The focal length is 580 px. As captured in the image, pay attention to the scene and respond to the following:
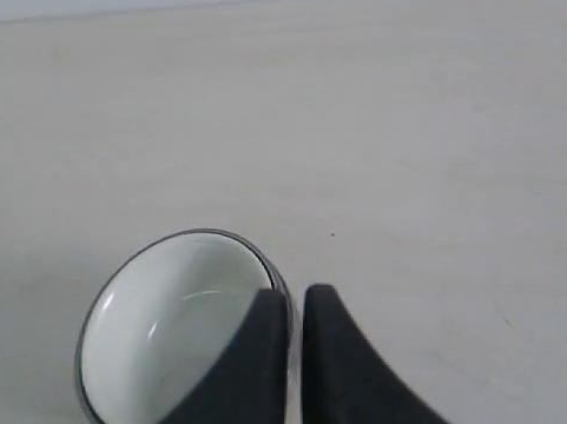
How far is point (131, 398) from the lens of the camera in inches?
15.03

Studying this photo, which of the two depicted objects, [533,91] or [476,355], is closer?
[476,355]

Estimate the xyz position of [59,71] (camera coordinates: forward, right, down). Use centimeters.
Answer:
(71.7, -27.6, -17.4)

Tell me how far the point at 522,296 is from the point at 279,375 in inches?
13.35

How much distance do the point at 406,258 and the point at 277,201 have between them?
0.12 m

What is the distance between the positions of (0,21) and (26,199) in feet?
1.15

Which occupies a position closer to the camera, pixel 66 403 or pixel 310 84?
pixel 66 403

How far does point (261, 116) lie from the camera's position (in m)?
0.56

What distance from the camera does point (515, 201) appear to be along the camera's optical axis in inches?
16.64

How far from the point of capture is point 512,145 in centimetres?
44.9

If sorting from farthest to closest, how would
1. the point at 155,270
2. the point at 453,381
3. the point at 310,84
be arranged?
the point at 310,84 → the point at 155,270 → the point at 453,381

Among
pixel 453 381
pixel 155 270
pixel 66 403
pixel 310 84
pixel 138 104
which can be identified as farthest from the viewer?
pixel 138 104

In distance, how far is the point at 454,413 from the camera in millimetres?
360

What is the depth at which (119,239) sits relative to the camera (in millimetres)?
530

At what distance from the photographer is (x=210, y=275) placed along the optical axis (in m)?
0.41

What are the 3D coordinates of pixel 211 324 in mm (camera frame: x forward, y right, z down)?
(414, -50, 78)

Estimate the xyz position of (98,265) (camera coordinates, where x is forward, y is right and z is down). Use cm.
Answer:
(52.1, -16.3, 4.7)

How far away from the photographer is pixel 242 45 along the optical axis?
629mm

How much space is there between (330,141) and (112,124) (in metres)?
0.26

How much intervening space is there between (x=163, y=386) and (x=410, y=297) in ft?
0.59

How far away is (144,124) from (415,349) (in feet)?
1.21

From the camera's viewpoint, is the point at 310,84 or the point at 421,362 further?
the point at 310,84

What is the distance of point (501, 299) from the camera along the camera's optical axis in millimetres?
388
